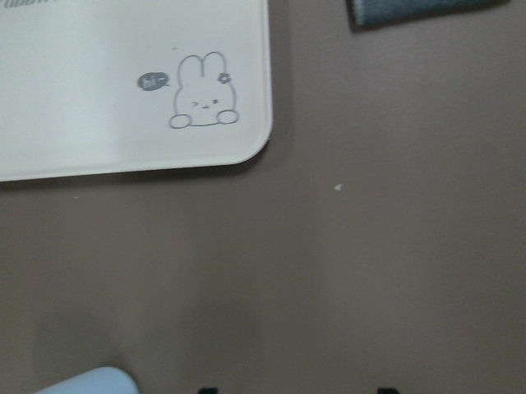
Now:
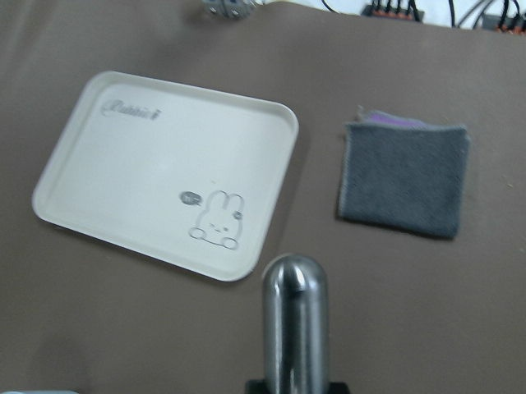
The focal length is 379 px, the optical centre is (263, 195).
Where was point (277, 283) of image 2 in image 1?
moved
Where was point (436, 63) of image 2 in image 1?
out of view
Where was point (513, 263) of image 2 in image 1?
out of view
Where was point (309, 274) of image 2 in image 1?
moved
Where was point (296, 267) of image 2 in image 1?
moved
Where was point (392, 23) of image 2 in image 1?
out of view
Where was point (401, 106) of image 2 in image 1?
out of view
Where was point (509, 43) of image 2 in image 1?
out of view
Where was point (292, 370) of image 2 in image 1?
moved
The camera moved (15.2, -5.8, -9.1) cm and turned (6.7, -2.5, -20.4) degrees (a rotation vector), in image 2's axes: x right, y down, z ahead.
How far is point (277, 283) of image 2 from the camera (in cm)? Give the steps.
In image 1: it moved, so can't triangulate
Estimated depth: about 11.6 cm
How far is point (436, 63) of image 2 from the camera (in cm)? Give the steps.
In image 1: out of view, so can't triangulate
Estimated depth: about 39.4 cm
